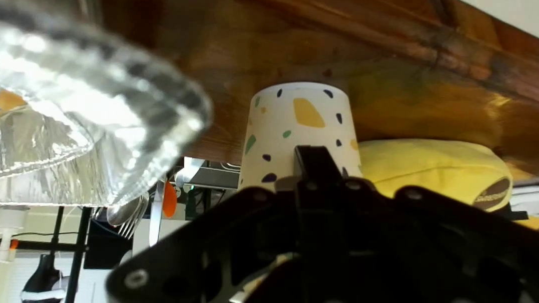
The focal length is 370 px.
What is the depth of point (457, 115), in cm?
23.8
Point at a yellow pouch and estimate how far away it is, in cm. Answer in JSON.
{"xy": [452, 167], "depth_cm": 26.0}
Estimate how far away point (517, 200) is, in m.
0.474
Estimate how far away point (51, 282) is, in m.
1.598
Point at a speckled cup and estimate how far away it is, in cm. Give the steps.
Pixel: (298, 111)
Edges: (245, 141), (353, 125)
Size in the image = √((353 - 245)² + (141 - 125)²) = 109 px
Real size ≈ 6.0 cm
Depth = focal length × real size / size in the image = 370 × 6.0 / 109 = 20.4 cm
